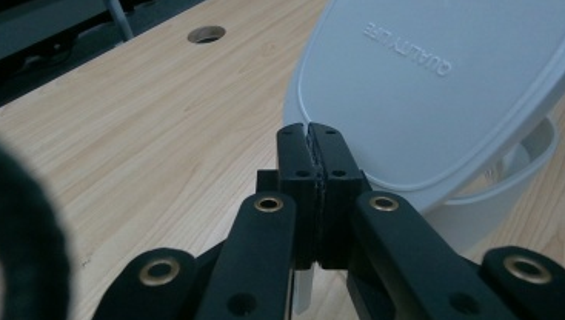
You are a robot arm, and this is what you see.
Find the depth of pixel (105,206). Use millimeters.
246
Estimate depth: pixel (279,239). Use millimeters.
65
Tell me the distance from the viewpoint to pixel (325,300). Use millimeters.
186
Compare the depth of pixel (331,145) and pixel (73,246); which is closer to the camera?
pixel (331,145)
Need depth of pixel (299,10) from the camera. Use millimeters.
455
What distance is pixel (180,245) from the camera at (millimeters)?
218
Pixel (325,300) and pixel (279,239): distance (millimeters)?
139
